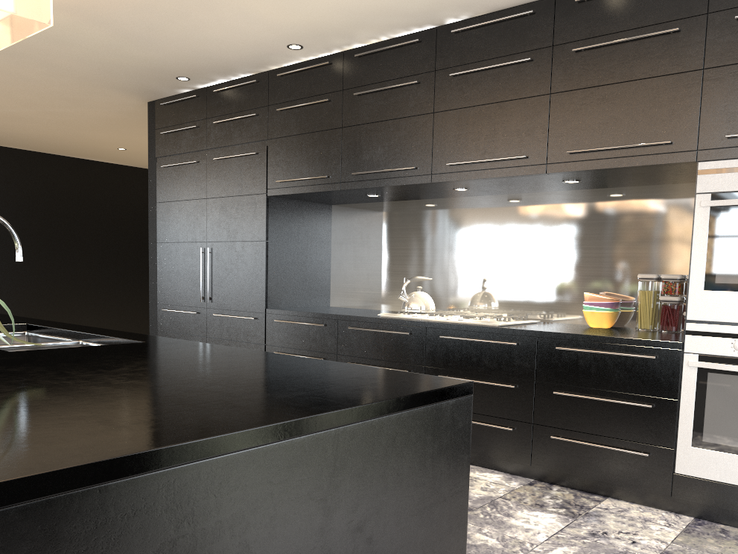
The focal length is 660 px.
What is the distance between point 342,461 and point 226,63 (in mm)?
4119

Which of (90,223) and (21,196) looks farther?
(90,223)

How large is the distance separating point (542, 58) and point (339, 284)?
2.43m

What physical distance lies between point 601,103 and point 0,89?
481cm

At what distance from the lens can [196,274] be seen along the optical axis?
17.7 feet

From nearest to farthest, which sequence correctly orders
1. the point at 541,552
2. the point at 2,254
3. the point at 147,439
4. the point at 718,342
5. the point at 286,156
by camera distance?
the point at 147,439 < the point at 541,552 < the point at 718,342 < the point at 286,156 < the point at 2,254

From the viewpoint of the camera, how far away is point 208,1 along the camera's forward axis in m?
3.68

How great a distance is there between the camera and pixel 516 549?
2553 millimetres

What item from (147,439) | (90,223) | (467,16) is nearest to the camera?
(147,439)

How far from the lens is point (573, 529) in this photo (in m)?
2.79

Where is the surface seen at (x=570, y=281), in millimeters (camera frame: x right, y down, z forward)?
(1248, 30, 4087)

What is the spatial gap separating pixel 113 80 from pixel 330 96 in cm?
192

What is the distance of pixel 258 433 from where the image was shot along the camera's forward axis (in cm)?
101

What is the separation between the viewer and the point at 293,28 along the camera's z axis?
405cm

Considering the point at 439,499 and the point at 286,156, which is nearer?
the point at 439,499

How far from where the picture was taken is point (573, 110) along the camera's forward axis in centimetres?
339

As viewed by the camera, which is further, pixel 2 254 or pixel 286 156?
pixel 2 254

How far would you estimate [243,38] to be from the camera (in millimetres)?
4233

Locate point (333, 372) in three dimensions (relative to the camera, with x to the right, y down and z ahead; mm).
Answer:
(-86, 233, 1595)

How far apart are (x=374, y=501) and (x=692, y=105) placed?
2592 millimetres

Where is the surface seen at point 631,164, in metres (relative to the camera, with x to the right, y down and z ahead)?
(1.25, -0.53, 3.20)

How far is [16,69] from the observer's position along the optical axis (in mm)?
5018

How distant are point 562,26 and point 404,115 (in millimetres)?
1020
